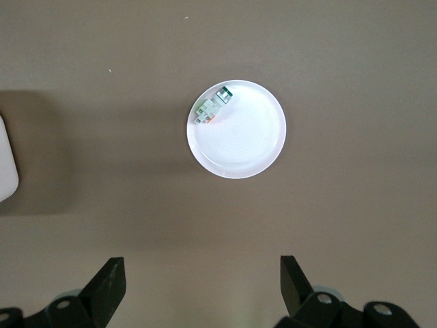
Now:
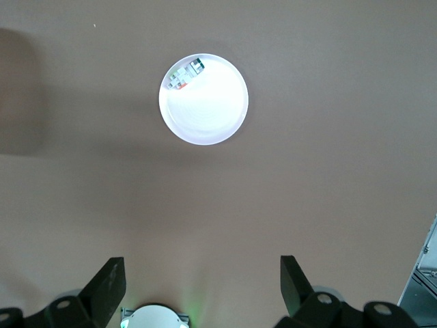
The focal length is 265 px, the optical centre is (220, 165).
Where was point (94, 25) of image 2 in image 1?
[109, 70]
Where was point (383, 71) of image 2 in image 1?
out of view
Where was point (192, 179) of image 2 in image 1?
[233, 215]
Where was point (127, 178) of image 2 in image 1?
[164, 223]
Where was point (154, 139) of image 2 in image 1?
[187, 178]
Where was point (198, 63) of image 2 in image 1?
[225, 92]
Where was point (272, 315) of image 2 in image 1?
out of view
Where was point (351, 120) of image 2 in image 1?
[406, 125]
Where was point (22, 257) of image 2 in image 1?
hidden
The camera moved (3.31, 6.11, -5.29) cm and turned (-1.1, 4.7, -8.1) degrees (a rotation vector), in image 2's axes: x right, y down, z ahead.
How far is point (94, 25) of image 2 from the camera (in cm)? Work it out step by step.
Same point in image 1: (109, 70)
Lens distortion: small
Without the rotation = (109, 70) rotated by (1.1, -4.7, 8.1) degrees = (97, 44)
Disparity in y = 44 - 25 = 19 px
Pixels from centre = 44 - 165 = -121 px
Depth = (focal length × move down - pixels from centre × move ahead) / disparity = (265 × 6.11 - (-121) × (-5.29)) / 19 = (1619.15 - 640.09) / 19 = 979.06 / 19 = 51.5 cm
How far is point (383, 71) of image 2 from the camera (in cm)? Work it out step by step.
Same point in image 1: out of view, so can't triangulate
Estimated depth ≈ 55.1 cm
